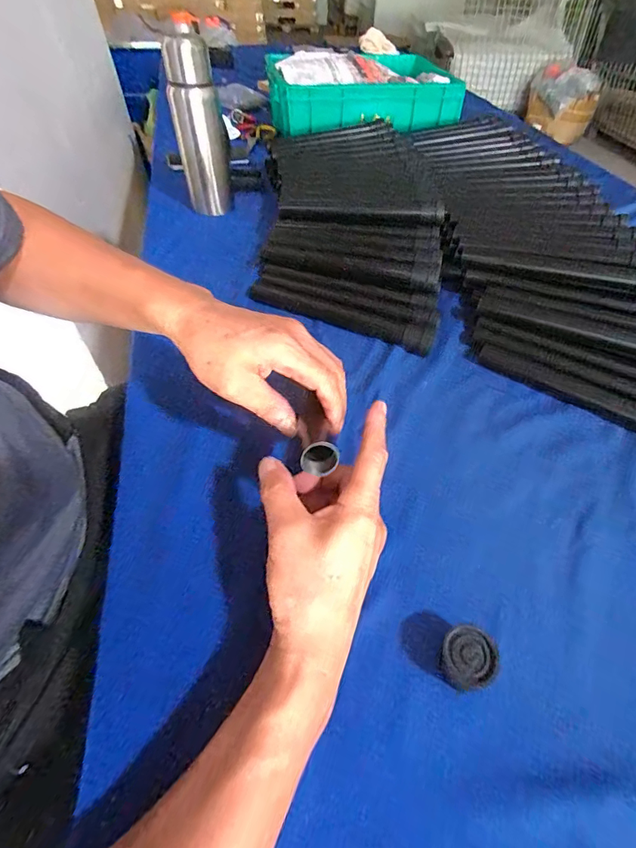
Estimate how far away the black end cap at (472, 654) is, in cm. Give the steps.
Endpoints: (468, 625), (468, 691)
Actual size ≈ 4.4 cm
Apparent size = 691 − 625 = 66 px
Focal length ≈ 430 px
Distance from the camera = focal length × actual size / apparent size = 430 × 4.4 / 66 = 28.7 cm
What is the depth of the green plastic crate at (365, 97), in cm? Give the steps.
Endpoints: (269, 94), (465, 94)
Actual size ≈ 44.6 cm
Apparent size = 465 − 269 = 196 px
Distance from the camera = focal length × actual size / apparent size = 430 × 44.6 / 196 = 97.8 cm
